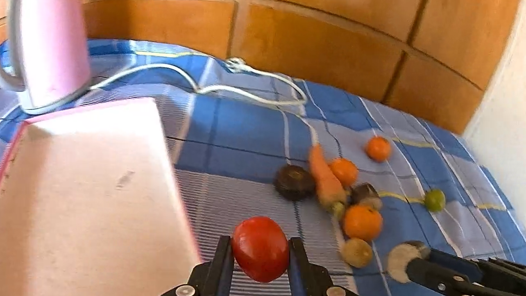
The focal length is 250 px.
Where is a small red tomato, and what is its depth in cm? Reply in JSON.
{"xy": [259, 244], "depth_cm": 11.0}
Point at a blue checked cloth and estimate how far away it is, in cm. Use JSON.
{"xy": [227, 146], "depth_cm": 29.9}
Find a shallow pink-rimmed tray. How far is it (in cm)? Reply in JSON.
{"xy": [84, 224], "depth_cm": 17.6}
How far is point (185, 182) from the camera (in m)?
0.243
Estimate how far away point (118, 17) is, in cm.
38.4
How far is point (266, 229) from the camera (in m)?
0.115
